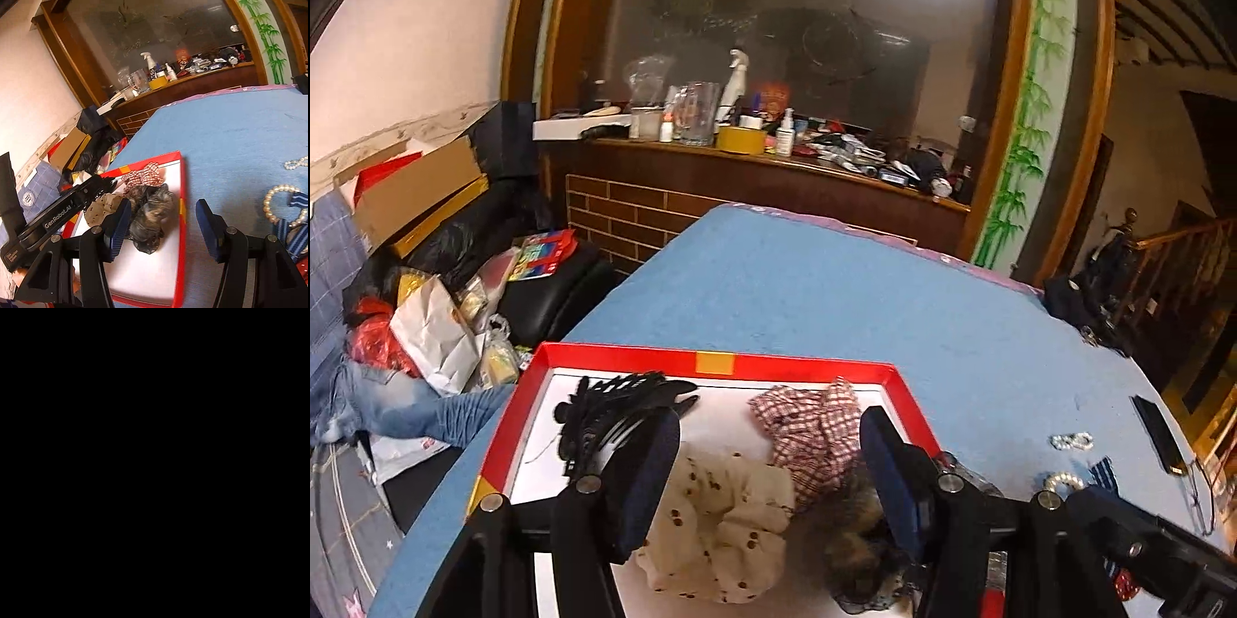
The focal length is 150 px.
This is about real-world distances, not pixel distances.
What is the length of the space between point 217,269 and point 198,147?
0.824ft

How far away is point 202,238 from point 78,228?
0.914 ft

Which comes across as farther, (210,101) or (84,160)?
(84,160)

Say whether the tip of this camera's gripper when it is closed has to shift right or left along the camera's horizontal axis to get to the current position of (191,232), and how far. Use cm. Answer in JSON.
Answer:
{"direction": "right", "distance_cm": 4.2}

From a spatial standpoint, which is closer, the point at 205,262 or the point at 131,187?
the point at 205,262

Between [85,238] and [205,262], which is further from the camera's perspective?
[205,262]

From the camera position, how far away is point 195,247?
6.08 inches

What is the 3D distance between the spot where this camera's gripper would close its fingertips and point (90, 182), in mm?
105

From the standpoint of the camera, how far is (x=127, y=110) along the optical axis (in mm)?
1046

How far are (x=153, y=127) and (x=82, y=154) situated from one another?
2.363 feet

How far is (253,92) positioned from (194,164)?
0.397 m

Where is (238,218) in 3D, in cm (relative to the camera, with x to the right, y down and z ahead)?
(11.2, 8.5, 15.5)

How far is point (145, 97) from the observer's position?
2.885ft

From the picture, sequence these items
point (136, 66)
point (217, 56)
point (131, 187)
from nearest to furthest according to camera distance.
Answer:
1. point (131, 187)
2. point (217, 56)
3. point (136, 66)

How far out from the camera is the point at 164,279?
0.432 feet

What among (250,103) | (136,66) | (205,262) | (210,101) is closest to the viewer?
(205,262)

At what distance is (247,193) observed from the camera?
6.87 inches

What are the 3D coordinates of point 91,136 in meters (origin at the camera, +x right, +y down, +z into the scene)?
(-0.542, -0.159, 1.168)

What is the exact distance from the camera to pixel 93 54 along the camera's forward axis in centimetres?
102.2

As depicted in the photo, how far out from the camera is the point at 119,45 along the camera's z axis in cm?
86.2

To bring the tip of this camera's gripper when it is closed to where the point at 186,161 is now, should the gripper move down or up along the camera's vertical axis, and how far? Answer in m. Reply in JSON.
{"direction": "up", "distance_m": 0.029}

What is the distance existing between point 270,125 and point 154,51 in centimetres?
88.6

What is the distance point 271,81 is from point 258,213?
86.1 centimetres

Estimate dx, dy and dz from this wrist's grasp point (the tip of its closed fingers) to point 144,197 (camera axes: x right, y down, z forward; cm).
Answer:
(-2.3, 1.5, 7.0)

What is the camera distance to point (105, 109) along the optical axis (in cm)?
113.4

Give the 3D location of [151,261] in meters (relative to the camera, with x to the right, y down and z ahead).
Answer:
(-0.005, 0.145, 0.160)

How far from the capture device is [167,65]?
70.4 cm
